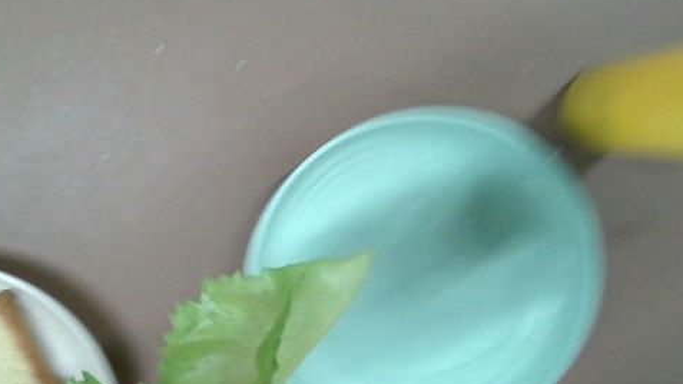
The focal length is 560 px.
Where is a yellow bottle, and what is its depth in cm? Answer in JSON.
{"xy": [649, 106], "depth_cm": 23.6}
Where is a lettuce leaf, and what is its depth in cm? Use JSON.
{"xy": [238, 340], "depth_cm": 16.2}
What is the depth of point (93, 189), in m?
0.333
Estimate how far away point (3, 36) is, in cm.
31.5
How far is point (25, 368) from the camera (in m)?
0.334
